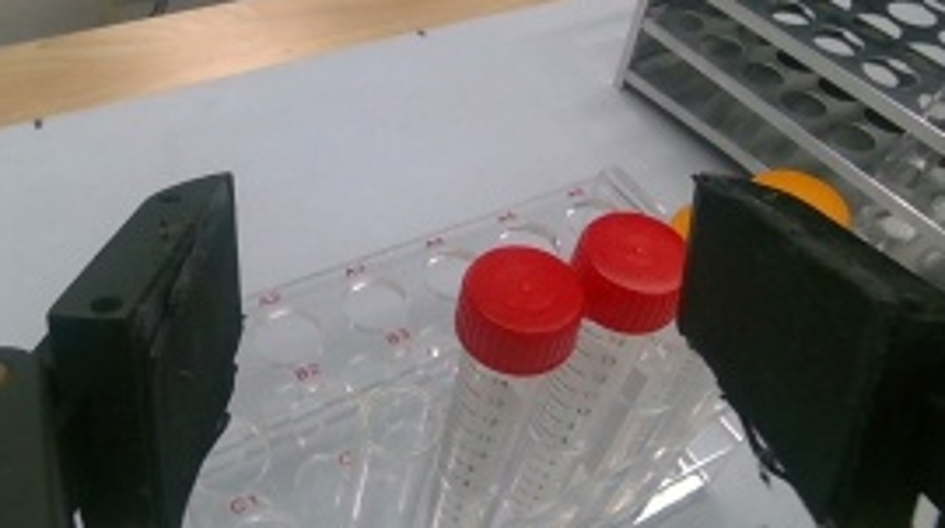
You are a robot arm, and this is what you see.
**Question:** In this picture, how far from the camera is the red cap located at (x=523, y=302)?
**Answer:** Approx. 125 mm.

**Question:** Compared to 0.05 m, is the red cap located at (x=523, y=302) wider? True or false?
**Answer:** False.

